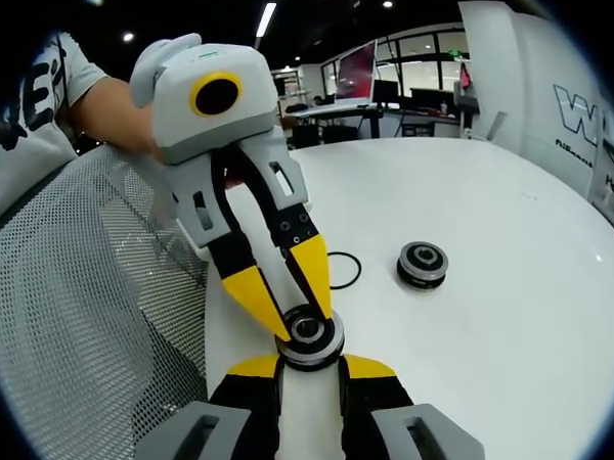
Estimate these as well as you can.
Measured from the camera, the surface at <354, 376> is 3 in away.
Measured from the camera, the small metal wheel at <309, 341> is 4 in away.
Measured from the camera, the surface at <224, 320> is 6 in away.
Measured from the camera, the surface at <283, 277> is 7 in away.
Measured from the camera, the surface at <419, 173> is 14 in away.
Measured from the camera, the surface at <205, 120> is 3 in away.
